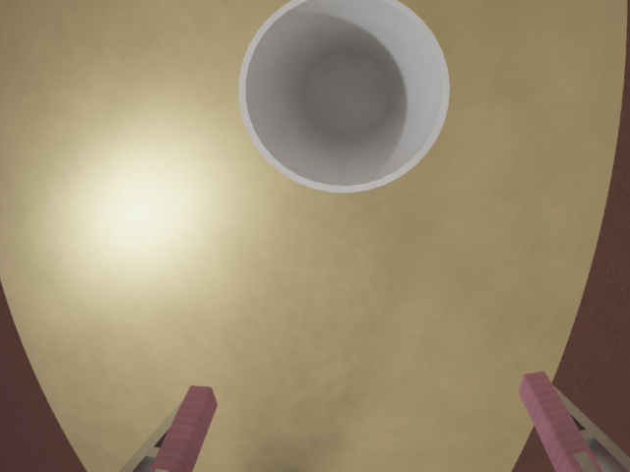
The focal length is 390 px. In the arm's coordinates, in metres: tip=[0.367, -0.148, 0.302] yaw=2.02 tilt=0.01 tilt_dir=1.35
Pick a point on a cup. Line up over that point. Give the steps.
Cup: at (344, 91)
Spot straight below the gripper: (358, 191)
Error right in the picture ≈ -0.007 m
Error up in the picture ≈ 0.071 m
Picture right, in the arm's axes = (cos(yaw), sin(yaw)) = (cos(2.02), sin(2.02)) = (-0.434, 0.901)
Picture up, in the arm's axes = (-sin(yaw), cos(yaw)) = (-0.901, -0.434)
Move = error right · picture right + error up · picture up = -0.007 · (-0.434, 0.901) + 0.071 · (-0.901, -0.434) = (-0.061, -0.037) m
Goal = tip + move = (0.367, -0.148) + (-0.061, -0.037) = (0.306, -0.185) m
Length of the move = √((-0.061)² + (-0.037)²) = 0.071 m
Lined up already (within 0.02 m)? 0.071 ≥ 0.02, so no
